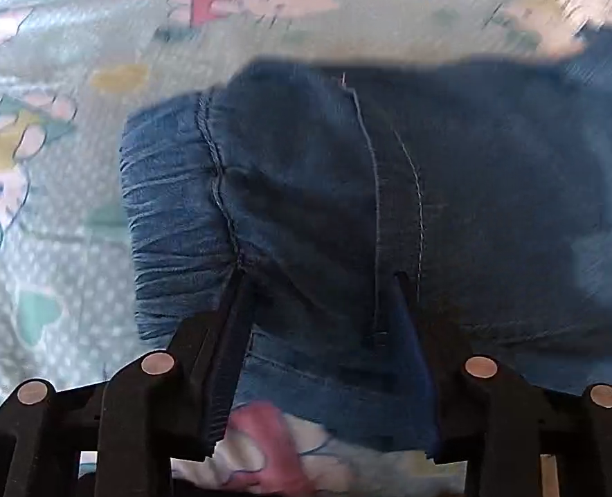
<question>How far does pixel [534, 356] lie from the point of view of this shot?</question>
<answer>about 12.9 cm</answer>
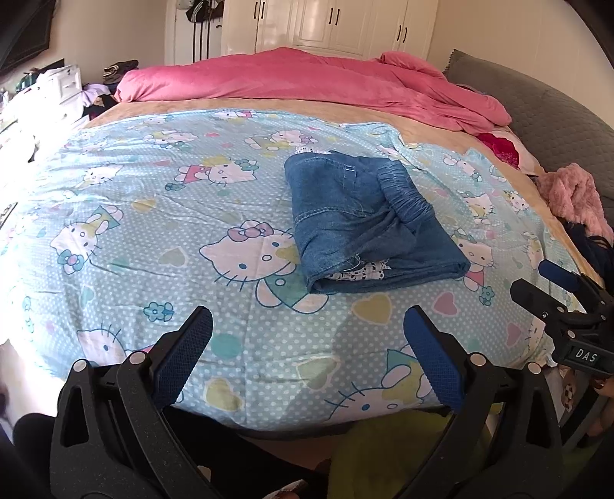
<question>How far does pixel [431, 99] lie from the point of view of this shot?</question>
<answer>about 85.5 cm</answer>
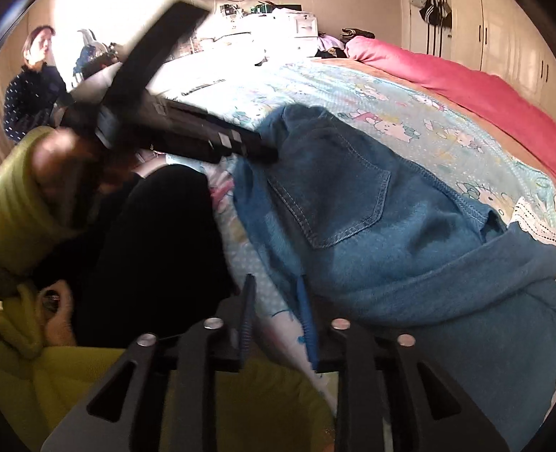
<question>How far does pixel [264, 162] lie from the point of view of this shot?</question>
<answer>about 17.8 cm</answer>
